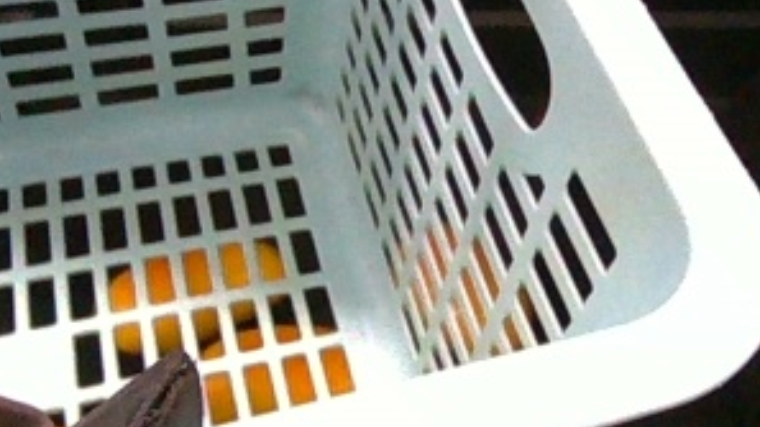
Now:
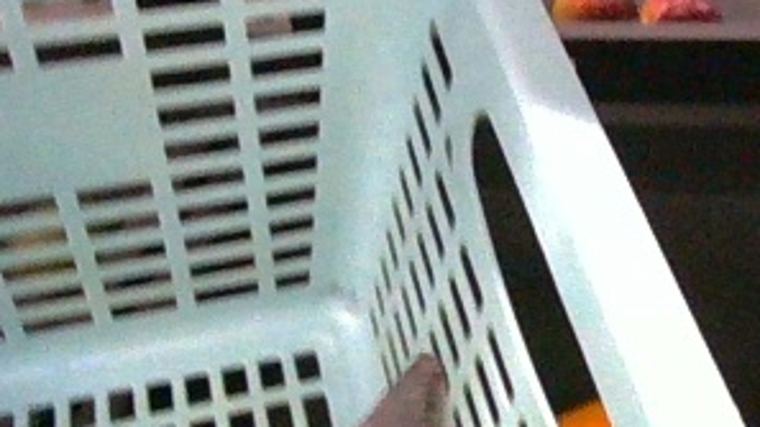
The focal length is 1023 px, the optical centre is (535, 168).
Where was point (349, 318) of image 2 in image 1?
[317, 113]
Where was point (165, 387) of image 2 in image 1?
[148, 169]
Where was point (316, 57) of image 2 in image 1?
out of view
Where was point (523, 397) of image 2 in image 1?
[470, 73]
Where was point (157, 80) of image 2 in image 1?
out of view
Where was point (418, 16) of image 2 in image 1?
out of view
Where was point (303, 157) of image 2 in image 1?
out of view
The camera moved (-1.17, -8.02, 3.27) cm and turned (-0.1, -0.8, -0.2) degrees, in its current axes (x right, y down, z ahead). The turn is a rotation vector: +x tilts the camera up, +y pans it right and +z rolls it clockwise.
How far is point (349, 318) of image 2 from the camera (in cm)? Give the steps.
In image 1: (317, 113)
Lens distortion: small
Corrected for the turn = (317, 113) rotated by (0.1, 0.8, 0.2) degrees = (332, 111)
Disparity in y = 111 - 318 = -207 px
Pixels from centre = 111 - 168 = -57 px
Depth = (focal length * move down - pixels from centre * move ahead) / disparity = (1023 * (-8.02) - (-57) * 3.27) / (-207) = (-8204.46 - (-186.39)) / (-207) = -8018.07 / (-207) = 38.7 cm
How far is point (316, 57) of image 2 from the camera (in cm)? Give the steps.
In image 1: out of view, so can't triangulate
Depth ≈ 32.7 cm
